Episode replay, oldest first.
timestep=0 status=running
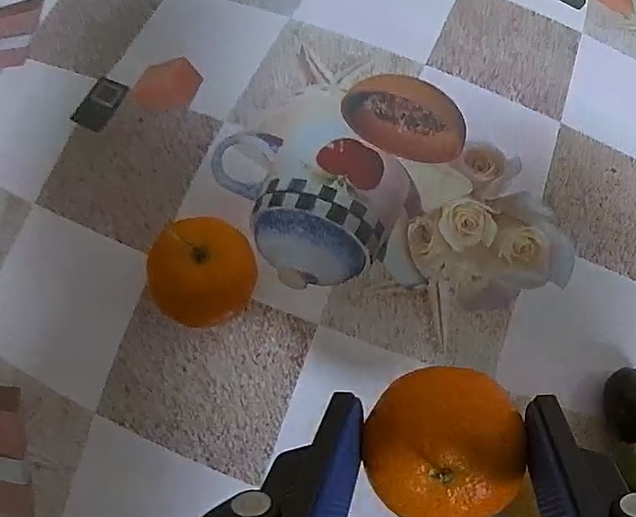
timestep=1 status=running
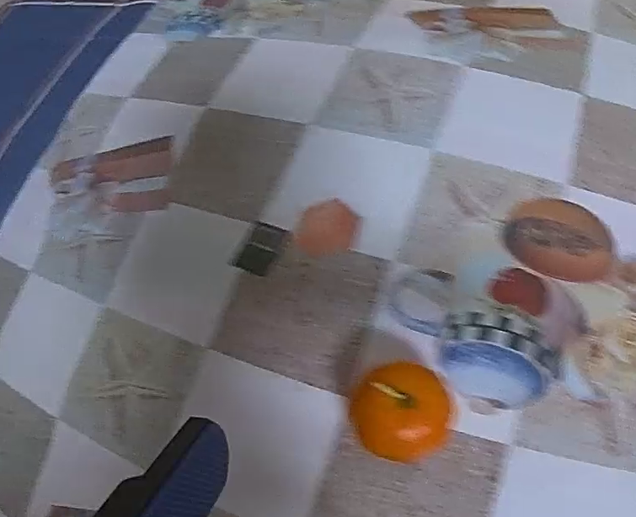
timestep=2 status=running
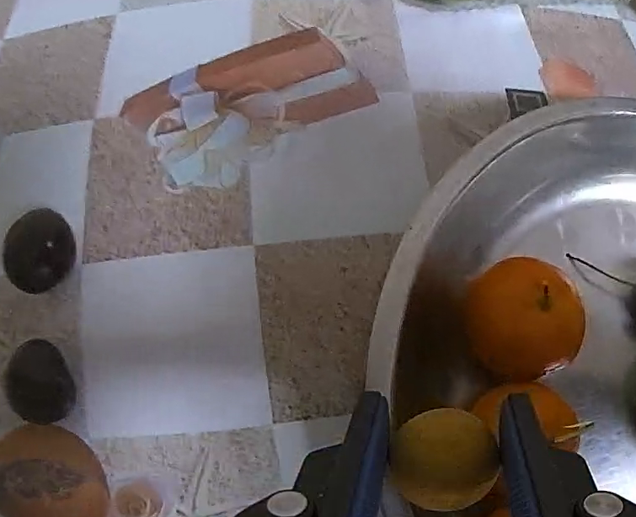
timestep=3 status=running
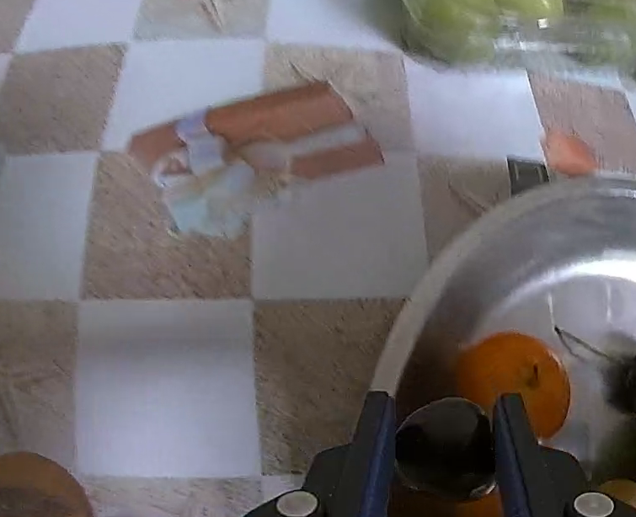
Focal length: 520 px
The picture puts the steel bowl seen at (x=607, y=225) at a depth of 19.0 centimetres.
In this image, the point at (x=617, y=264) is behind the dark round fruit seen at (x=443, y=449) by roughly 8.2 centimetres.
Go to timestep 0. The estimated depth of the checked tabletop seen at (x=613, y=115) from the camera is 21.2 centimetres.
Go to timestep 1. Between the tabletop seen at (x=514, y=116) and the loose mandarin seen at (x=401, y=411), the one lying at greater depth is the tabletop.
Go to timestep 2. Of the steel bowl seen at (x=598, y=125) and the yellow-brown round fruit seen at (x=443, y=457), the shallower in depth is the yellow-brown round fruit.
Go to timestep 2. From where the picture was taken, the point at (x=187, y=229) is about 18.6 centimetres away.
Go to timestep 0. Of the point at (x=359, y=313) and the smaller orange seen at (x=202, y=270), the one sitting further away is the point at (x=359, y=313).
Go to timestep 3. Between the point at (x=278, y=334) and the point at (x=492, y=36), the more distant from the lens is the point at (x=492, y=36).
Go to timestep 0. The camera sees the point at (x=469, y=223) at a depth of 19.6 centimetres.
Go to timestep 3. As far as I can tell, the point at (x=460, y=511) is 14.3 centimetres from the camera.
